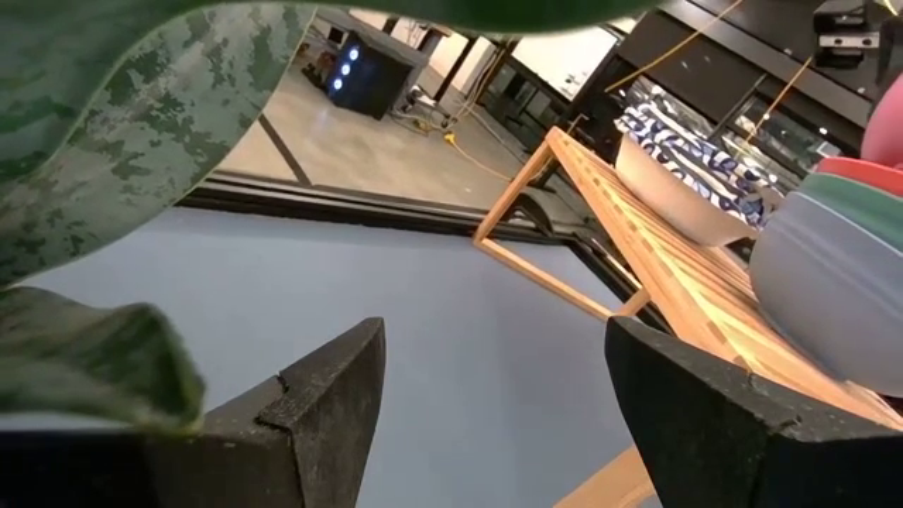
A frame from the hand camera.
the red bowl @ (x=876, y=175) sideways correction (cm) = right by 20.6
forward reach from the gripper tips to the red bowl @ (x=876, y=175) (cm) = 13.8
